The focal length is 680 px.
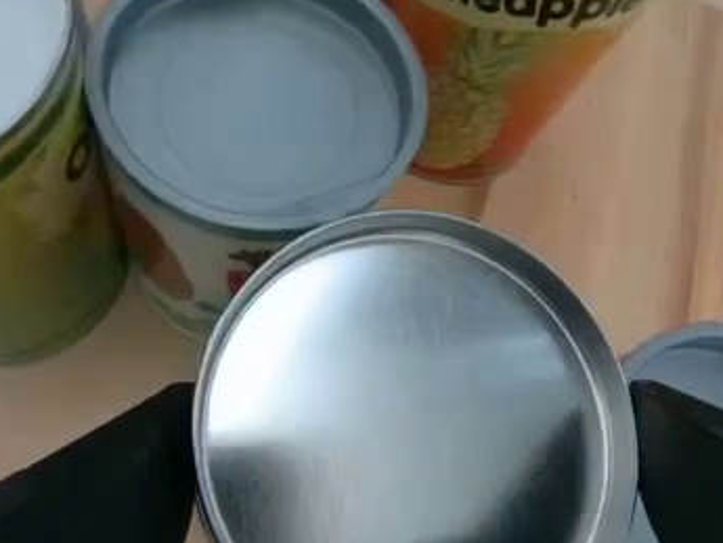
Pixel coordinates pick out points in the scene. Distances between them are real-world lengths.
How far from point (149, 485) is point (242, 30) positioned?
9.5 cm

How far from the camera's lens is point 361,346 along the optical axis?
0.338ft

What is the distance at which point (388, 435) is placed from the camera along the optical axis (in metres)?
0.099

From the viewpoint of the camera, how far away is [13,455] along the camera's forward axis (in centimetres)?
17.3

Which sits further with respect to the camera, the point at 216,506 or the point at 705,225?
the point at 705,225

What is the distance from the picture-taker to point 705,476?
0.085m

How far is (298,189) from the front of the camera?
129 millimetres

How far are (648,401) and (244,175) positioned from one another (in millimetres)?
80

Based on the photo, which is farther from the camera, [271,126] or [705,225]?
[705,225]

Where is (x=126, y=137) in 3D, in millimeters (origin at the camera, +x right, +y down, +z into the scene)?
(-43, -24, 125)

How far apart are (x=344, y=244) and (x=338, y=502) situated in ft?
0.127

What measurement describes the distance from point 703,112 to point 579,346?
0.658 feet

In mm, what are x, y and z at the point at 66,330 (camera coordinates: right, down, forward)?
(-77, 15, 175)

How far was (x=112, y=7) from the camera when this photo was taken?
0.128 meters

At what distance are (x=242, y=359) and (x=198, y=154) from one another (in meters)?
0.047

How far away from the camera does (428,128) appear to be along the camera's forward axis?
20.3 centimetres

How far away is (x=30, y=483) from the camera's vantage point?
0.227 feet

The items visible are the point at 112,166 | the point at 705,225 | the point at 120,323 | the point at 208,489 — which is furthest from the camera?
the point at 705,225

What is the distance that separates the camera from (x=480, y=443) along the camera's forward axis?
101mm

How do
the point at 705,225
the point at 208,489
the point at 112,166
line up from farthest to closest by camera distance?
the point at 705,225 > the point at 112,166 > the point at 208,489

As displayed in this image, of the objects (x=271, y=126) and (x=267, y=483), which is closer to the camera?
(x=267, y=483)

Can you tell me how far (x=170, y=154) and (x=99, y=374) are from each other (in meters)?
0.085

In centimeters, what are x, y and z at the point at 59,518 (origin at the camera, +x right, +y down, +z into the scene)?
(-2.8, 2.3, 6.3)
